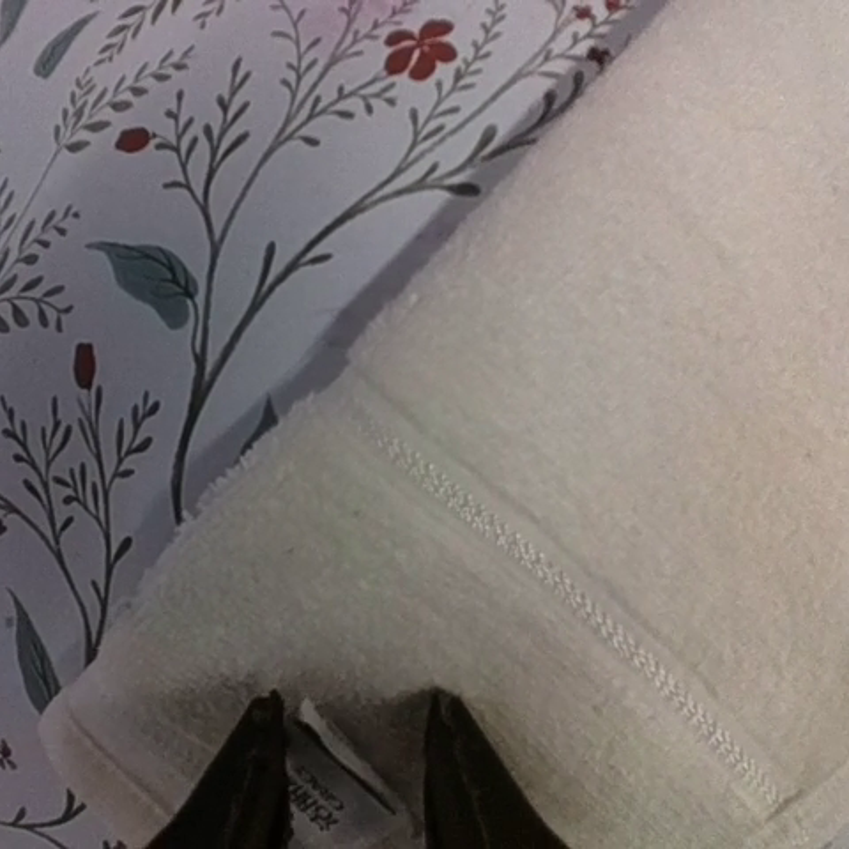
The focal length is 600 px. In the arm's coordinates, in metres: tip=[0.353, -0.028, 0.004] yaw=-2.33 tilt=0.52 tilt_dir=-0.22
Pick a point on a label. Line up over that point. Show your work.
Label: pixel (336, 772)
Where the gripper would land: (358, 722)
Error right in the image ≈ -0.002 m
Error up in the image ≈ -0.009 m
Image right, in the arm's axes = (cos(yaw), sin(yaw)) = (cos(-2.33), sin(-2.33)) = (-0.688, -0.725)
Image up, in the arm's axes = (-sin(yaw), cos(yaw)) = (0.725, -0.688)
Move = error right · image right + error up · image up = -0.002 · (-0.688, -0.725) + (-0.009) · (0.725, -0.688) = (-0.005, 0.008) m
Goal = tip + move = (0.353, -0.028) + (-0.005, 0.008) = (0.348, -0.020) m
Length of the move = √((-0.005)² + 0.008²) = 0.009 m
Lined up before the move (within 0.02 m)? 0.009 < 0.02, so yes
